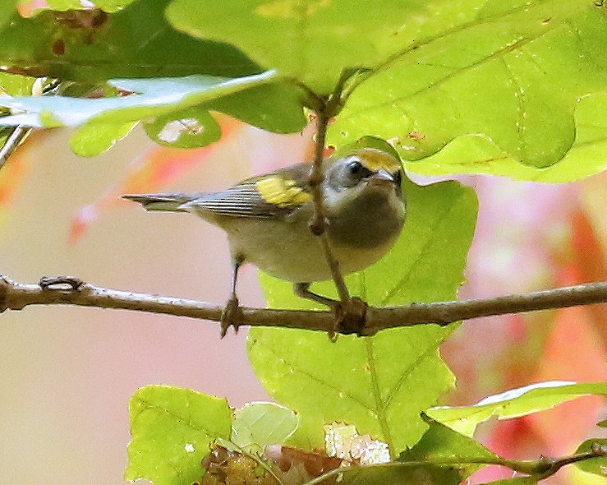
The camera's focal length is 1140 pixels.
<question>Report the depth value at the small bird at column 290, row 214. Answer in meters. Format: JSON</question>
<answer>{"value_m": 0.435}</answer>
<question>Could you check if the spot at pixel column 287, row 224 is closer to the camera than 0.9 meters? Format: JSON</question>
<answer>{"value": true}</answer>
